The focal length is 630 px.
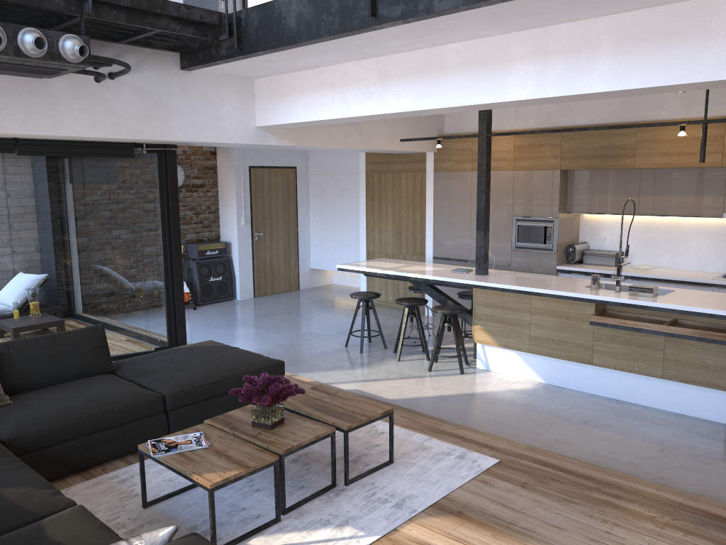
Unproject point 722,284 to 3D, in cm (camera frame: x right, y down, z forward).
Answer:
(360, 3, 630)

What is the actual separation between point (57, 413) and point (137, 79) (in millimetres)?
2910

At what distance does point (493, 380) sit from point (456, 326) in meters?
0.64

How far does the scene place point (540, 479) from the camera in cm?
359

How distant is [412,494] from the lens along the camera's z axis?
3.43m

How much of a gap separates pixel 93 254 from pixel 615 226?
5.79 metres

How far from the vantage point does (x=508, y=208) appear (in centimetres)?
778

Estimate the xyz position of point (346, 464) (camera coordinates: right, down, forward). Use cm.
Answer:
(-9, 101, 350)

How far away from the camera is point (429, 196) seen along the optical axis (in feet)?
28.1

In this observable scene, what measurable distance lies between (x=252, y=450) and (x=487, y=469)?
1.43 m

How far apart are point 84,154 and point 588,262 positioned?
221 inches

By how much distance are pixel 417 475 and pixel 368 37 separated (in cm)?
291

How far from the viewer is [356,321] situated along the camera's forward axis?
27.9 feet

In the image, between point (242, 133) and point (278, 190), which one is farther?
point (278, 190)

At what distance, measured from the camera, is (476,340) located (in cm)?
626

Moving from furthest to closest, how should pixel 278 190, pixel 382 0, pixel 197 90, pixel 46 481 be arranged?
pixel 278 190 > pixel 197 90 > pixel 382 0 > pixel 46 481

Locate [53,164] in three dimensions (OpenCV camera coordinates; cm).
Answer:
(-276, -104, 561)

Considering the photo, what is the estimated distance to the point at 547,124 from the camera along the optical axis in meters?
7.46

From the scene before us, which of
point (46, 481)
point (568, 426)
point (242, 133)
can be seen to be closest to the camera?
point (46, 481)

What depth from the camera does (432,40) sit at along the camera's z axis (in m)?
4.44

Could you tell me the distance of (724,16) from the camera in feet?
11.2

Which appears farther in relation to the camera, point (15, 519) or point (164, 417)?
point (164, 417)

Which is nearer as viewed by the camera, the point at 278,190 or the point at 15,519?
the point at 15,519
